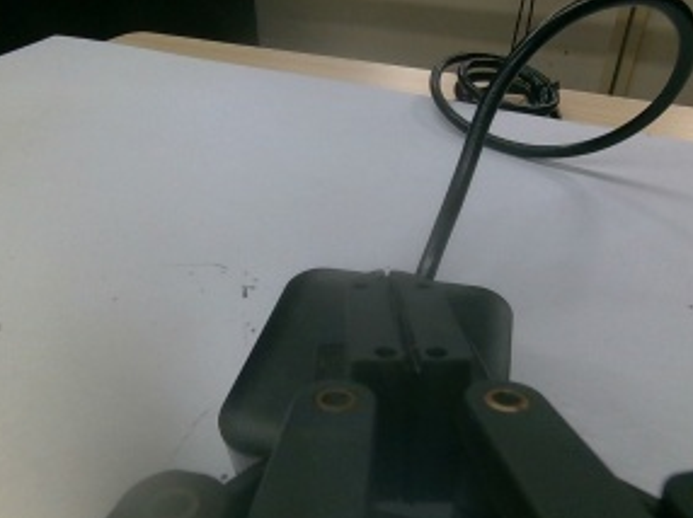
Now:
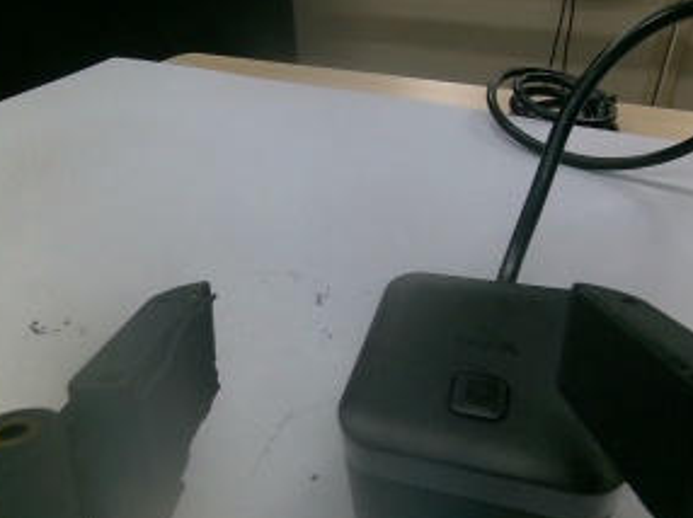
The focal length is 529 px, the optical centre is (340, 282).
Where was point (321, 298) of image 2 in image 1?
[246, 291]
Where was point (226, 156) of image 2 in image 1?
[163, 142]
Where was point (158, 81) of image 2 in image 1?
[101, 61]
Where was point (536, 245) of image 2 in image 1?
[467, 235]
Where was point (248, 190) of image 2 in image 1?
[183, 177]
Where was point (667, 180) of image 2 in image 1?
[601, 168]
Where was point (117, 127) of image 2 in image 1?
[52, 110]
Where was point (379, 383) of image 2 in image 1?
[264, 386]
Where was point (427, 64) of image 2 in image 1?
[391, 46]
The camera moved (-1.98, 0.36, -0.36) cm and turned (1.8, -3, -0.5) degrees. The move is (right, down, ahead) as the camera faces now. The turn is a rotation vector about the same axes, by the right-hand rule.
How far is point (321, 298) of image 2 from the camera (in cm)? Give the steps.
Same point in image 1: (246, 291)
Lens distortion: small
Without the rotation = (246, 291) rotated by (-1.8, 3, 0.5) degrees = (274, 307)
Shift in x = 274 - 321 = -47 px
Pixels from centre = 274 - 340 = -66 px
Depth = (focal length × move right - pixels from centre × move ahead) / shift = (529 × (-1.98) - (-66) × (-0.36)) / (-47) = (-1047.42 - 23.76) / (-47) = -1071.18 / (-47) = 22.8 cm
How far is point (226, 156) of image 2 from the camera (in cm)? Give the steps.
Same point in image 1: (163, 142)
Lens distortion: small
Without the rotation = (163, 142) rotated by (-1.8, 3, 0.5) degrees = (196, 160)
Shift in x = 196 - 226 = -30 px
Pixels from centre = 196 - 340 = -144 px
Depth = (focal length × move right - pixels from centre × move ahead) / shift = (529 × (-1.98) - (-144) × (-0.36)) / (-30) = (-1047.42 - 51.84) / (-30) = -1099.26 / (-30) = 36.6 cm
